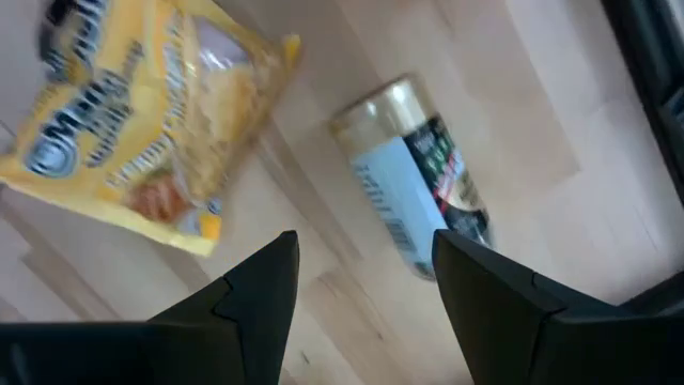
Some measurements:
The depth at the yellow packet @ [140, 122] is 17 cm.
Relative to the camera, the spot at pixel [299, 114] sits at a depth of 23 cm.
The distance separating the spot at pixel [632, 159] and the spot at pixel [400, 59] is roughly 18 cm.
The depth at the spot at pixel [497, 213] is 25 cm.
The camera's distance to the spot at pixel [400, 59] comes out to 22 cm.
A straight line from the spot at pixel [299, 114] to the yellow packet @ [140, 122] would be 9 cm long.
